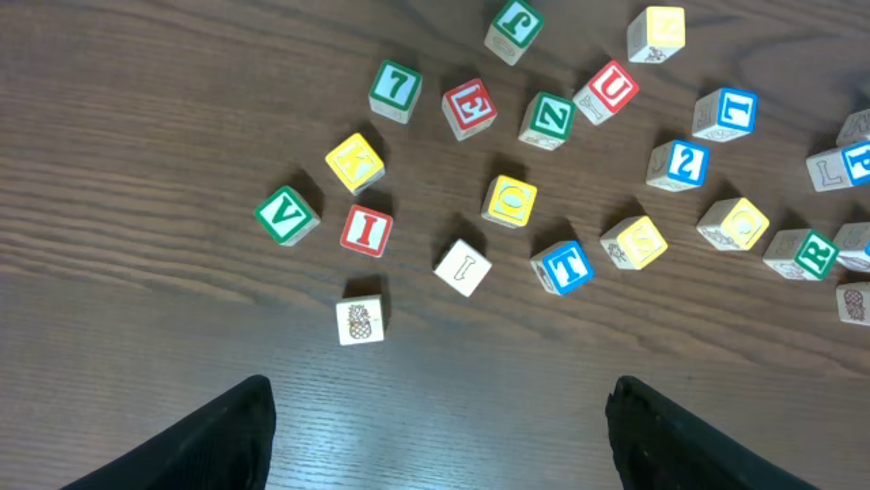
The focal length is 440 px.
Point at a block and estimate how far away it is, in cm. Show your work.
Pixel: (632, 242)
Edges: (611, 259), (656, 228)
Apparent size = sqrt((656 - 611)^2 + (259 - 228)^2) = 55 px
Real size: about 3.9 cm
Depth = focal length * real size / apparent size = 440 * 3.9 / 55 = 31.2 cm
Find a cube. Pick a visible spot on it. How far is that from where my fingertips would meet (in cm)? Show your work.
Where the fingertips would meet: pixel (433, 402), depth: about 9.5 cm
Cube: pixel (288, 218), depth: about 30.2 cm
Forward = object depth - fingertip depth = 30.2 - 9.5 = 20.7 cm
Right of the fingertips: about -10.1 cm
Down from the fingertips: about -5.2 cm
Distance = sqrt(forward^2 + right^2 + down^2) = sqrt(20.7^2 + (-10.1)^2 + (-5.2)^2) = 23.6 cm
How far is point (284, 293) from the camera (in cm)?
33.0
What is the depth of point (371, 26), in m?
0.341
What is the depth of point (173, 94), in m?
0.327
